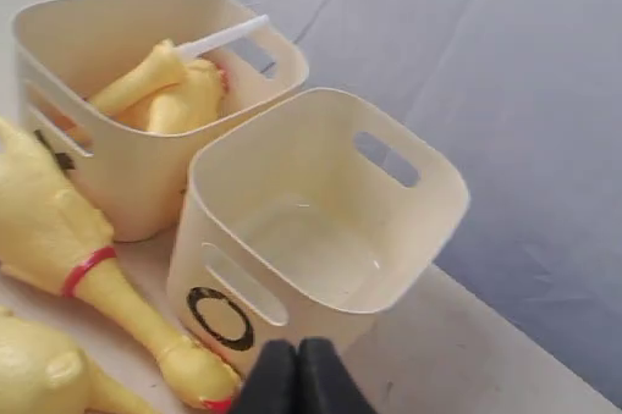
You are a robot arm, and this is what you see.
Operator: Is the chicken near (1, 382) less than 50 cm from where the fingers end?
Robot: Yep.
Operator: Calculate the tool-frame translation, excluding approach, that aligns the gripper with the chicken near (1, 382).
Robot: 17.4 cm to the left, 14.6 cm down.
